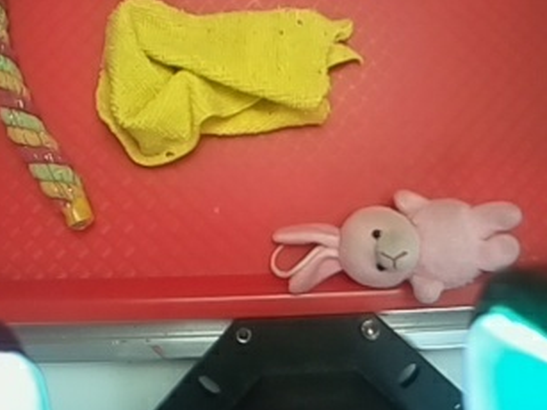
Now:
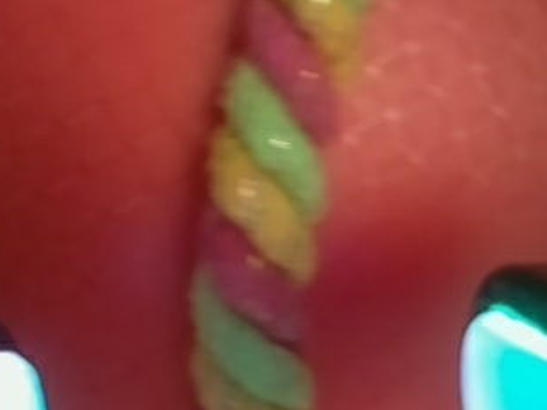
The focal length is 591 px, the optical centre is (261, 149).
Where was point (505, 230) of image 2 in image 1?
[80, 10]
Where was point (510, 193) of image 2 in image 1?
out of view
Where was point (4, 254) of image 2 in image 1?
out of view
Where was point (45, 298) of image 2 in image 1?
out of view
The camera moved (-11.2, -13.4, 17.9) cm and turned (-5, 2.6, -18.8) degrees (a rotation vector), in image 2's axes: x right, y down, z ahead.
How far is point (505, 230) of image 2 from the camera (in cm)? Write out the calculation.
Match in image 1: (80, 10)
Lens distortion: small
Without the rotation = (80, 10) rotated by (5, -2.6, 18.8) degrees = (111, -105)
Disparity in x = 111 - 505 = -394 px
Pixels from centre = 111 - 261 = -150 px
Depth = (focal length * move right - pixels from centre * move ahead) / disparity = (591 * (-11.2) - (-150) * 17.9) / (-394) = (-6619.2 - (-2685)) / (-394) = -3934.2 / (-394) = 10.0 cm
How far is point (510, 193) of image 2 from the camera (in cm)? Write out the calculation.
Match in image 1: out of view, so can't triangulate
Depth by eye ≈ 9.8 cm
